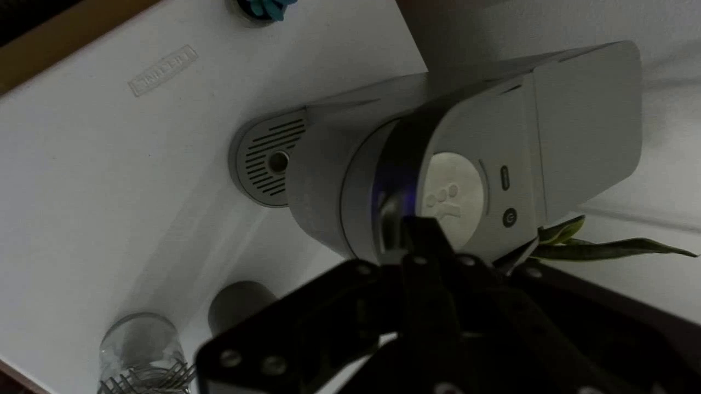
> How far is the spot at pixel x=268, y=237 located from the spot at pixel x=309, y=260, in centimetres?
6.9 cm
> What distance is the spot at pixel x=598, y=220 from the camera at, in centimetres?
80.8 cm
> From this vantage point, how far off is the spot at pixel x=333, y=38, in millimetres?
508 mm
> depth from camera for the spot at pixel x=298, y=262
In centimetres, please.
53.6 cm
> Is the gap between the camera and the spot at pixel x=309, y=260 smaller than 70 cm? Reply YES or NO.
YES
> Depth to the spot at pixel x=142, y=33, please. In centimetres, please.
40.7 cm
